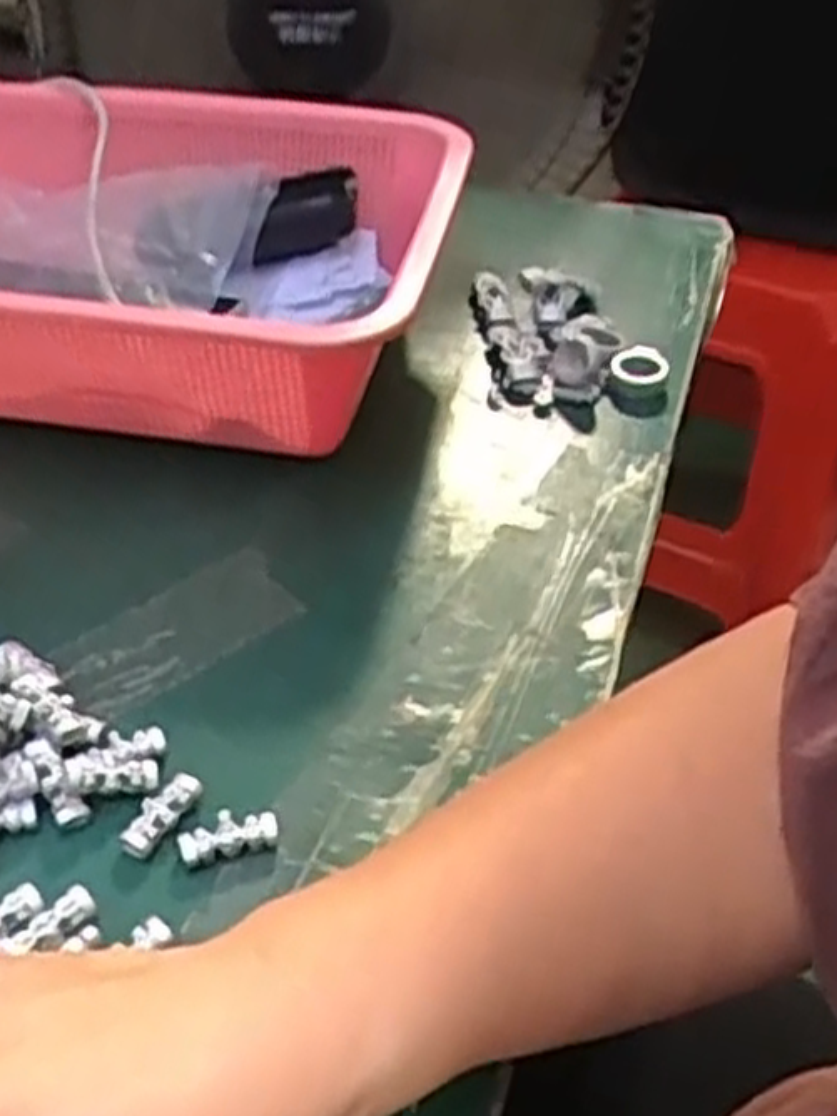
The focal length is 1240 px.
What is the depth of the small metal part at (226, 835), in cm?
37.9
